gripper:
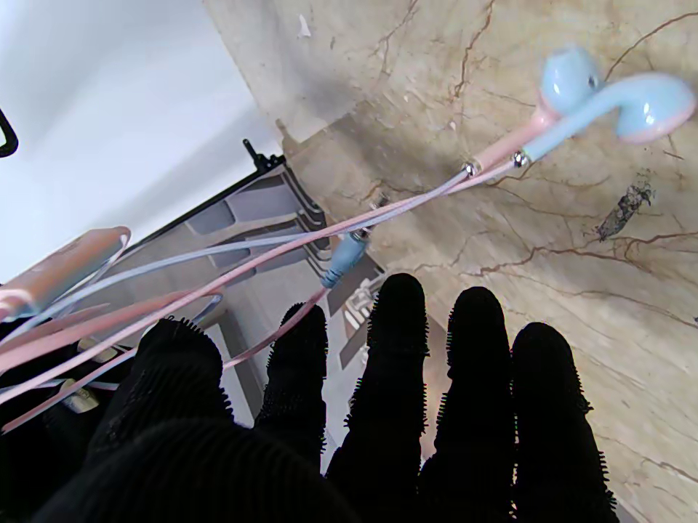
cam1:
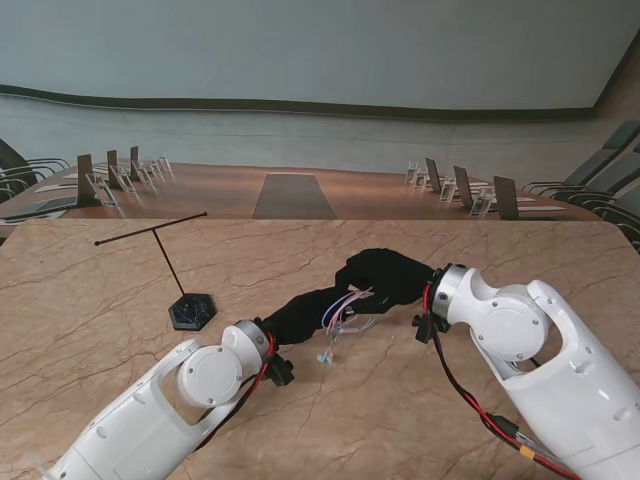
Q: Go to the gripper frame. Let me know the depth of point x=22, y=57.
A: About 1.16 m.
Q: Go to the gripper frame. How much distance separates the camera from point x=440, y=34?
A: 0.21 m.
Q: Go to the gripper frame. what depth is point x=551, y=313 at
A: 0.27 m or so.
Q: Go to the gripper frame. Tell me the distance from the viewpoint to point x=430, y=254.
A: About 0.43 m from the camera.
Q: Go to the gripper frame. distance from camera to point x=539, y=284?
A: Roughly 0.27 m.
